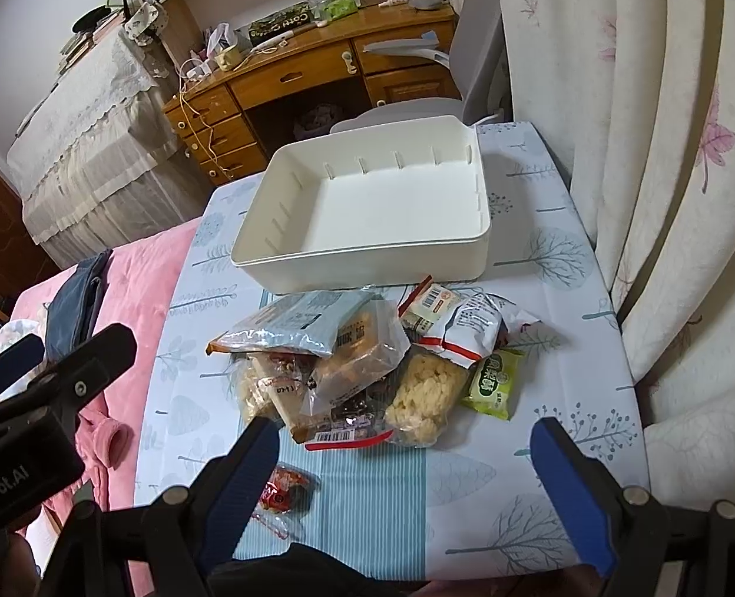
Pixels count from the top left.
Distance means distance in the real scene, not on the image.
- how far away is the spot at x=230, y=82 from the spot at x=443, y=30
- The vector from the spot at x=443, y=30 to the spot at x=230, y=82 has a length of 780 mm.
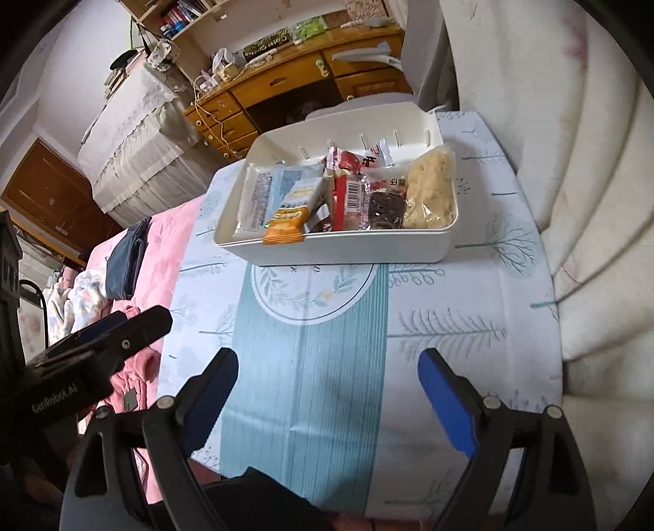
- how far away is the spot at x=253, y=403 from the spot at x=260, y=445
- The vector from the spot at x=260, y=445 to the spot at x=253, y=403 has a length of 62 mm.
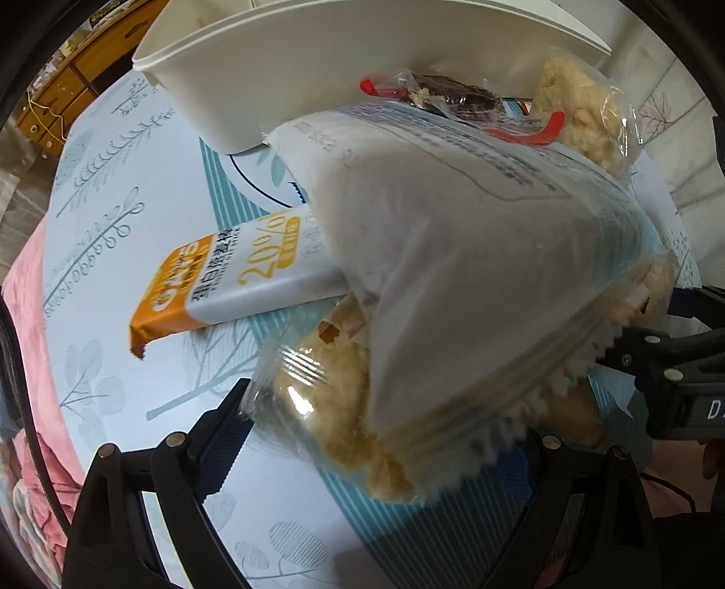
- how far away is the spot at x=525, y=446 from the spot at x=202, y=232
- The vector from the spot at x=202, y=232 to the spot at x=525, y=446 has a length of 174 mm.
